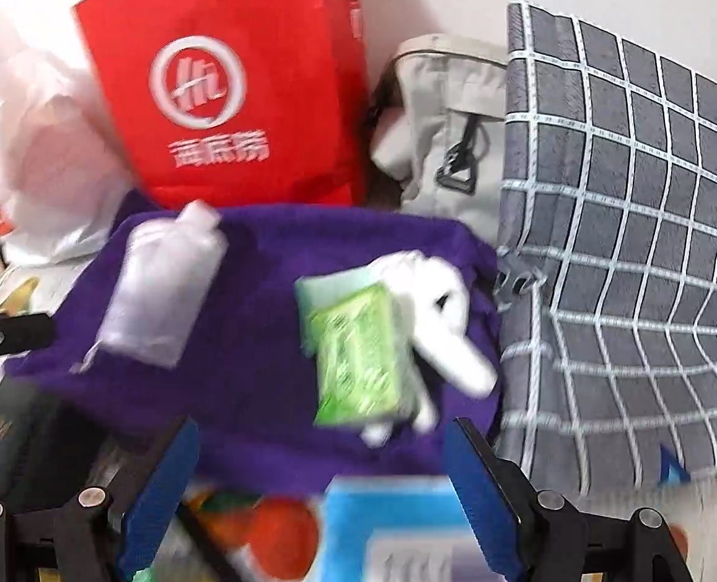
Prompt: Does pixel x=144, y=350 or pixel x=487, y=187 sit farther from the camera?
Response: Pixel x=487, y=187

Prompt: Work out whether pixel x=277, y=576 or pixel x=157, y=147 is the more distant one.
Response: Pixel x=157, y=147

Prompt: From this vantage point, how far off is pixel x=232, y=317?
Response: Approximately 27.9cm

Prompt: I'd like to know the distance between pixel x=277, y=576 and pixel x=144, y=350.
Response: Approximately 17.6cm

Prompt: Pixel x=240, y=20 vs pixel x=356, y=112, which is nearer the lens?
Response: Pixel x=240, y=20

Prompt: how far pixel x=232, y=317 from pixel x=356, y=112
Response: Approximately 20.0cm

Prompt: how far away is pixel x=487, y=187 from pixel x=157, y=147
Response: Approximately 29.3cm

